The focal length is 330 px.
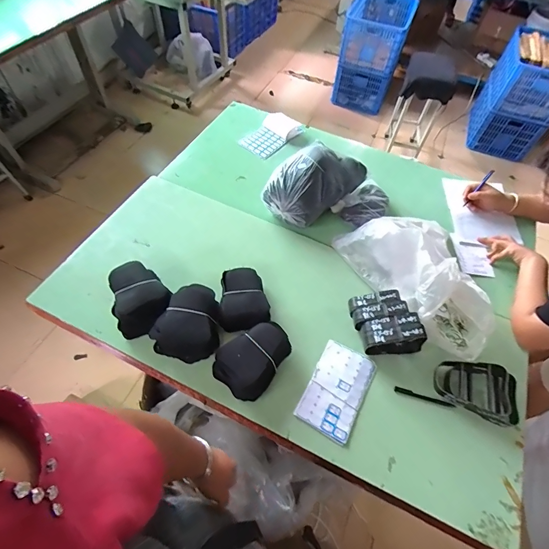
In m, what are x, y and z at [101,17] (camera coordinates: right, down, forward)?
(-0.899, -1.334, 1.724)

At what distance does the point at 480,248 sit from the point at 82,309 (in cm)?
111.6

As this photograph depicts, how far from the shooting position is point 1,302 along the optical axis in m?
1.51

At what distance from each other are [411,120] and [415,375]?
2140mm

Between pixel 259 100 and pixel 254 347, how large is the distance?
2.45 metres

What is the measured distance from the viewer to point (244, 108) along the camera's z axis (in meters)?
1.35

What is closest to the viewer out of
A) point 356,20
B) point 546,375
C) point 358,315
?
point 358,315

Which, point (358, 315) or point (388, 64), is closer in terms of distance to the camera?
point (358, 315)

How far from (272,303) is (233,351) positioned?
237mm

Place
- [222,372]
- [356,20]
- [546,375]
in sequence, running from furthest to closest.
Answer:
[356,20]
[546,375]
[222,372]

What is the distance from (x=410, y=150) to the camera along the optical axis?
223.3 cm

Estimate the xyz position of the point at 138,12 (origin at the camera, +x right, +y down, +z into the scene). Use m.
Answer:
(-0.836, -1.616, 2.052)

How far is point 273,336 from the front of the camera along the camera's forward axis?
75.8 centimetres

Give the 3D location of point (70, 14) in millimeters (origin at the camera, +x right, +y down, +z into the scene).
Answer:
(-890, -1134, 1452)

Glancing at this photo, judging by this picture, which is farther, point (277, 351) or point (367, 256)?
point (367, 256)

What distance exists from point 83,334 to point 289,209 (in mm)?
609

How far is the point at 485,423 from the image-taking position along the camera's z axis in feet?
2.45

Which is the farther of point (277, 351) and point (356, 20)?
point (356, 20)

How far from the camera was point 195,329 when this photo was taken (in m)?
0.71

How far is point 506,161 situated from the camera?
2.31 meters

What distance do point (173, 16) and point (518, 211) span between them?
2.24m

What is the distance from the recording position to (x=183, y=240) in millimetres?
947

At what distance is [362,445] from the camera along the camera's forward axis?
708 millimetres
